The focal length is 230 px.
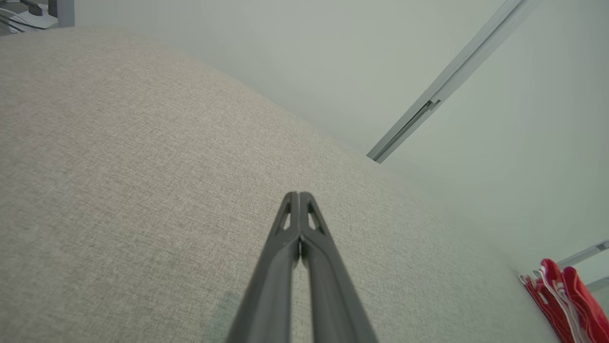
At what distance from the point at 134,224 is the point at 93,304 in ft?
0.17

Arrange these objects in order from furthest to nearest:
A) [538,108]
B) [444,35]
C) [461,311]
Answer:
1. [538,108]
2. [444,35]
3. [461,311]

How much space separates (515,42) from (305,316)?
80.1 centimetres

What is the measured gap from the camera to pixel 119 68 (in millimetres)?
263

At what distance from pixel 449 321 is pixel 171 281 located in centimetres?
27.3

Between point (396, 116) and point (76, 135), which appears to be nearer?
point (76, 135)

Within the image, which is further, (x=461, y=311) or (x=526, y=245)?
(x=526, y=245)

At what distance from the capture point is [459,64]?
0.61 meters

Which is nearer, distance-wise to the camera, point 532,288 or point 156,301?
point 156,301

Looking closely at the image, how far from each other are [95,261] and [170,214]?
51 millimetres

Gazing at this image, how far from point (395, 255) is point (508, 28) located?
67.4cm

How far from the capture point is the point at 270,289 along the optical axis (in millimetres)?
61

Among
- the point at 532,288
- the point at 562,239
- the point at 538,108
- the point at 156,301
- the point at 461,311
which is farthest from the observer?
the point at 562,239

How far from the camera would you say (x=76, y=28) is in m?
0.29

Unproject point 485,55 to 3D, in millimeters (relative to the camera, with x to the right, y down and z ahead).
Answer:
(471, -329, 589)

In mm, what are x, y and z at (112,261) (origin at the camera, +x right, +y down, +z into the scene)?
(-116, 49, 136)

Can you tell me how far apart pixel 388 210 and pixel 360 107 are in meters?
0.45

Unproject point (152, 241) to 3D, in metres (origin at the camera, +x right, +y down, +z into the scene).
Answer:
(-0.102, 0.041, 0.154)

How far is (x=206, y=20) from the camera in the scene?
0.59m

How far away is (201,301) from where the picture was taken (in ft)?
0.48

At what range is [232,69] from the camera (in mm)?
657

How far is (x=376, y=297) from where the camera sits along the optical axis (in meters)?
0.22

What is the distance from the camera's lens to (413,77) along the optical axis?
636 millimetres
